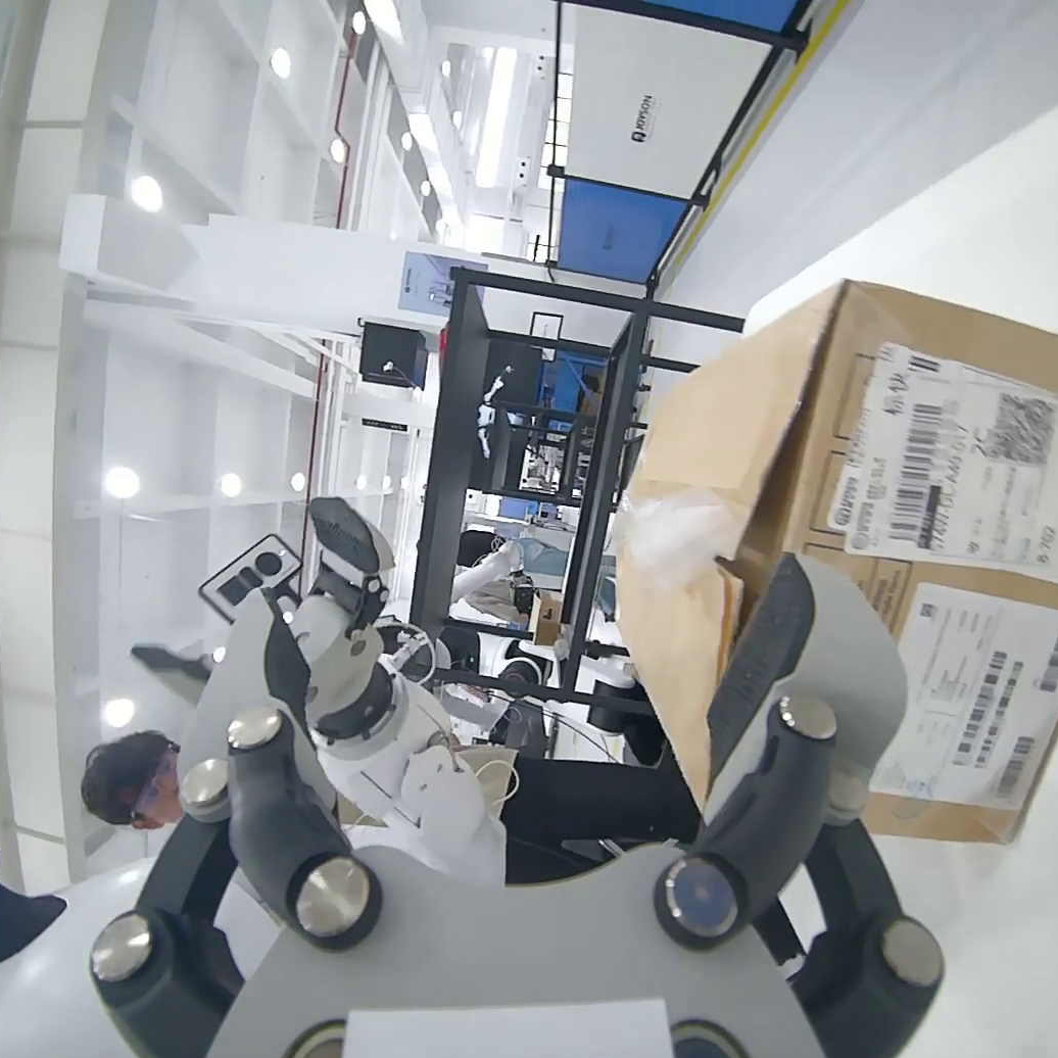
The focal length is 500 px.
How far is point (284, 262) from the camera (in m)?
3.37
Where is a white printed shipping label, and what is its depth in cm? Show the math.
Location: (967, 466)
Endpoints: (955, 564), (1010, 380)
Apparent span = sqrt((1010 - 955)^2 + (564 - 380)^2) = 192 px
Real span: about 8.0 cm
Depth = focal length * real span / apparent span = 500 * 8.0 / 192 = 20.8 cm
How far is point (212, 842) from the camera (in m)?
0.07
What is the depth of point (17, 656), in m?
3.11
